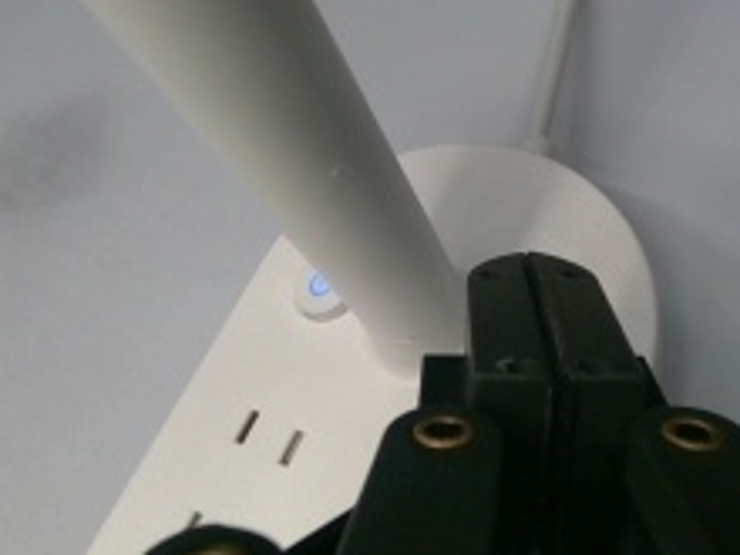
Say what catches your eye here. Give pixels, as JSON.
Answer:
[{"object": "small lit blue button", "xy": [321, 290]}]

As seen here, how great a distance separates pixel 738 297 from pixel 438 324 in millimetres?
83

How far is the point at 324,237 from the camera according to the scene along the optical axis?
113 millimetres

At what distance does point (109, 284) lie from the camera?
0.24 m

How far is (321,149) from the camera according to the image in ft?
0.32

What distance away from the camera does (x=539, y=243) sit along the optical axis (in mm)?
158

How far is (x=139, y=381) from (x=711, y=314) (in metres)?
0.16

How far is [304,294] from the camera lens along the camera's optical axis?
6.87 inches

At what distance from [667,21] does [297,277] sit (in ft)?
0.44

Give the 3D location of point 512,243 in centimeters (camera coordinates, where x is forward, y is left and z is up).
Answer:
(16.1, -3.2, 0.8)

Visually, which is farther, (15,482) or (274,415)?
(15,482)

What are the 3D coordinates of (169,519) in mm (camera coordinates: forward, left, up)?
(163, 42, -52)

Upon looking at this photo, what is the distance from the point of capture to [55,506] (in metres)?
0.21

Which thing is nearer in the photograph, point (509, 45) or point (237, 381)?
point (237, 381)

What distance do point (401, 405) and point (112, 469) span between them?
100 mm

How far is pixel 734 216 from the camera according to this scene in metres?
0.17

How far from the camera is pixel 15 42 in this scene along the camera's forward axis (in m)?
0.33

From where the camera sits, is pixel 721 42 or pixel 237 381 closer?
pixel 237 381
